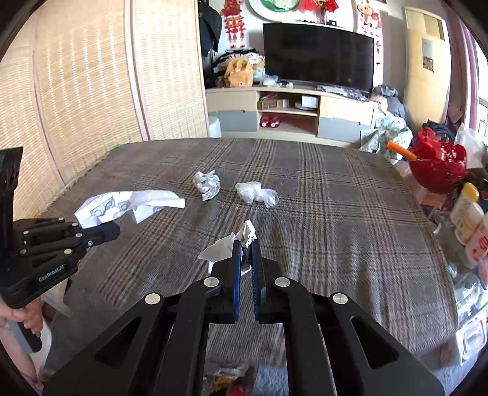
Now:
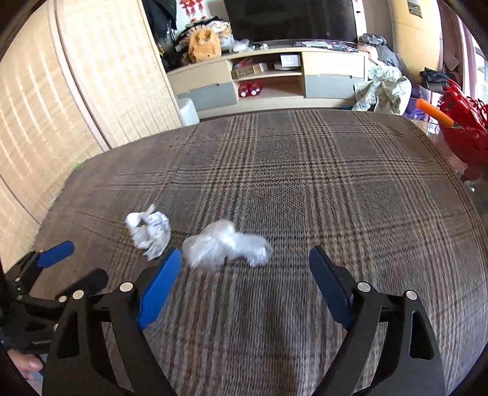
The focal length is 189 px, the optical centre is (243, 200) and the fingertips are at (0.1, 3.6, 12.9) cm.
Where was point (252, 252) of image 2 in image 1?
[268, 198]
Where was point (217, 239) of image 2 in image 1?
[252, 186]
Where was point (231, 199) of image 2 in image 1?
[256, 180]
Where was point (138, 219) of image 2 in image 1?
[202, 175]
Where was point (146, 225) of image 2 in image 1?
[208, 180]
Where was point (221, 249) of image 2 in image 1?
[253, 192]
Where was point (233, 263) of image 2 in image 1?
[256, 205]
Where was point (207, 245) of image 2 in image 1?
[246, 189]
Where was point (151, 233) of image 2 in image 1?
[210, 184]
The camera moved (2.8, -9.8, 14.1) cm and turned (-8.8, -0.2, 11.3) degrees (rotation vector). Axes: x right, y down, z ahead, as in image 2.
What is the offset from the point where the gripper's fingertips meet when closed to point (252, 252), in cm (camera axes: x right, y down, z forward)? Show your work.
Same point in image 1: (268, 198)
Lens distortion: small
Without the rotation = (268, 198) rotated by (8.8, 0.2, -11.3) degrees = (265, 164)
Disparity in y = 164 - 252 = -88 px
Pixels from centre = 164 - 200 = -36 px
Depth = (focal length * move down - pixels from centre * move ahead) / disparity = (189 * (-9.8) - (-36) * 14.1) / (-88) = (-1852.2 - (-507.6)) / (-88) = -1344.6 / (-88) = 15.3 cm
Right of the camera = (x - centre x) * depth / focal length = (252 - 243) * 15.3 / 189 = 0.7 cm
Down from the camera = (y - centre y) * depth / focal length = (252 - 200) * 15.3 / 189 = 4.2 cm
From the fingertips = (right, down, depth) - fingertips = (0.7, 4.2, 15.3) - (0.1, 3.6, 12.9) = (0.6, 0.6, 2.4) cm
Between the fingers? no
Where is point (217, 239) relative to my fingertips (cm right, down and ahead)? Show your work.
Same point in image 1: (252, 186)
Lens distortion: small
Without the rotation = (252, 186) rotated by (8.8, 0.2, -11.3) degrees = (247, 155)
Disparity in y = 155 - 239 = -84 px
Pixels from centre = 155 - 200 = -45 px
Depth = (focal length * move down - pixels from centre * move ahead) / disparity = (189 * (-9.8) - (-45) * 14.1) / (-84) = (-1852.2 - (-634.5)) / (-84) = -1217.7 / (-84) = 14.5 cm
Right of the camera ~ -2.1 cm
Down from the camera ~ 3.1 cm
From the fingertips = (right, down, depth) - fingertips = (-2.1, 3.1, 14.5) - (0.1, 3.6, 12.9) = (-2.2, -0.5, 1.6) cm
Between the fingers? no
